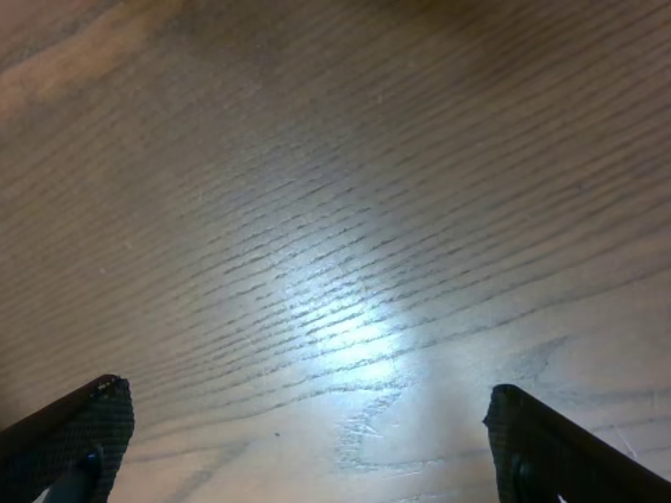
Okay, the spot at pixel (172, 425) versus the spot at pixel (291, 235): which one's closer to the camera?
Closer: the spot at pixel (291, 235)
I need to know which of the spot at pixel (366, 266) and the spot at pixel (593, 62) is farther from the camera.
The spot at pixel (366, 266) is the more distant one.
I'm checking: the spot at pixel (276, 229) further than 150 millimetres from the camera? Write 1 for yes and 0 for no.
1
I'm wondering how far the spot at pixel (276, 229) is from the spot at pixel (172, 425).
They're about 127 millimetres apart.
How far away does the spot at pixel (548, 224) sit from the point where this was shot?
Somewhere near 182 millimetres.
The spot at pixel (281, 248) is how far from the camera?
192 millimetres.
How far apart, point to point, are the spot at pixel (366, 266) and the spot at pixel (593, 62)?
Somewhere around 108 millimetres.
